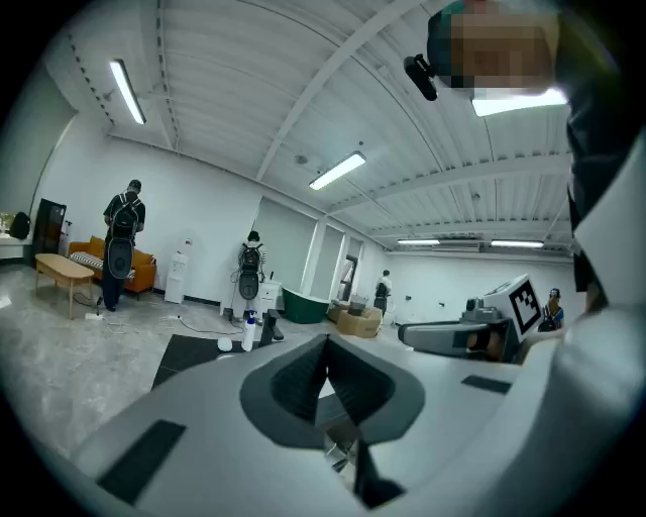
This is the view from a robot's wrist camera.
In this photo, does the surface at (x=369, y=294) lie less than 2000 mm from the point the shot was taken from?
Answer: no
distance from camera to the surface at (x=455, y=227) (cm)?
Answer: It's about 274.9 cm away.
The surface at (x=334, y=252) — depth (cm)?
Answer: It's 445.7 cm away.
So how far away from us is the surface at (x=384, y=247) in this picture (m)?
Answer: Roughly 5.660 m.
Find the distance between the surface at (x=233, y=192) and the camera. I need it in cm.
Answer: Around 276.8 cm.
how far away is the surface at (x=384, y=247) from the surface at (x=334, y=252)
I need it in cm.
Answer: Close to 236.3 cm.
